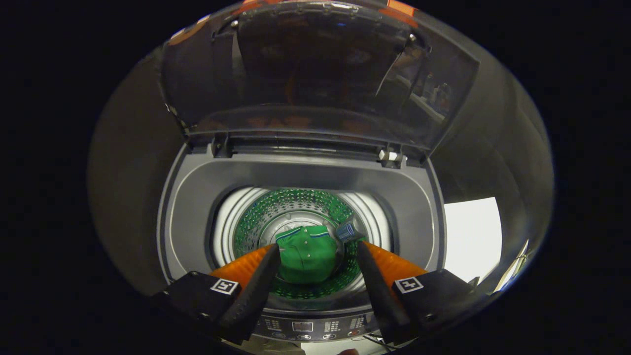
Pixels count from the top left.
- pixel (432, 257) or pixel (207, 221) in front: Pixel (432, 257).
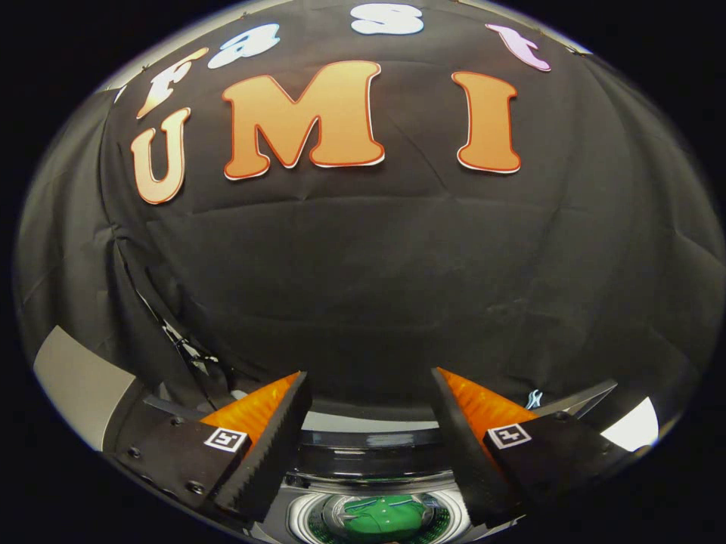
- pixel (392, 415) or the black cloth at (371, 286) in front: The black cloth at (371, 286).
